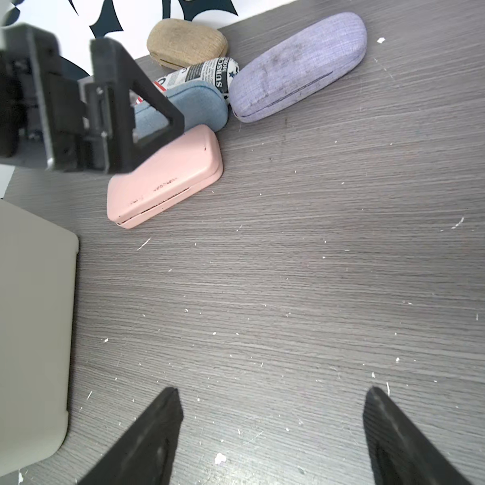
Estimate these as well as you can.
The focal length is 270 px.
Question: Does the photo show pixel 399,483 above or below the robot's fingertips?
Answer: below

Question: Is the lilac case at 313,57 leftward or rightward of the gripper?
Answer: right

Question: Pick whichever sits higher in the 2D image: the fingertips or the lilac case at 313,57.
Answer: the lilac case at 313,57

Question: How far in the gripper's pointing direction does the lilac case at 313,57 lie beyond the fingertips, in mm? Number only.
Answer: 267

